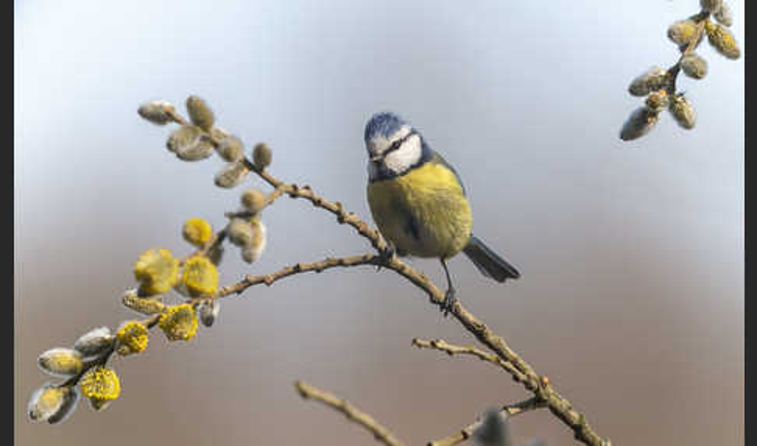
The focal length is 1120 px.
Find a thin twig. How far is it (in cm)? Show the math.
Pixel: (471, 353)
Edge pixels: (413, 339), (527, 378)
Apparent size = sqrt((527 - 413)^2 + (378 - 339)^2) = 120 px
Actual size ≈ 5.4 cm
Depth = focal length * actual size / apparent size = 1120 * 5.4 / 120 = 50.4 cm
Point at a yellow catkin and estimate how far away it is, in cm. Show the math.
Pixel: (156, 272)
Edge pixels: (148, 295), (164, 250)
Apparent size = sqrt((164 - 148)^2 + (295 - 250)^2) = 48 px
Actual size ≈ 2.1 cm
Depth = focal length * actual size / apparent size = 1120 * 2.1 / 48 = 49.0 cm
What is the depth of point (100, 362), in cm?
51.0
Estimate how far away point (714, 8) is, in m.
0.52
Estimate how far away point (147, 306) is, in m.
0.52
